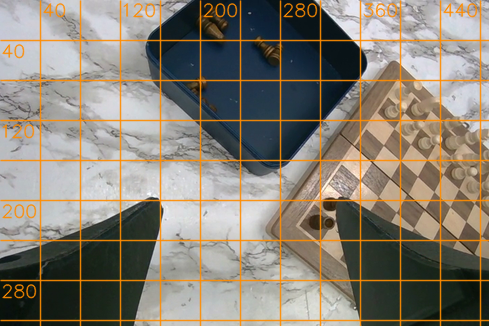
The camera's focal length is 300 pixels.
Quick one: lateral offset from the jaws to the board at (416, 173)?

20.6 cm to the right.

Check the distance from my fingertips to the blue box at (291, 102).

24.5 cm.

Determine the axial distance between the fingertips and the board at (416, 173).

15.0 cm.

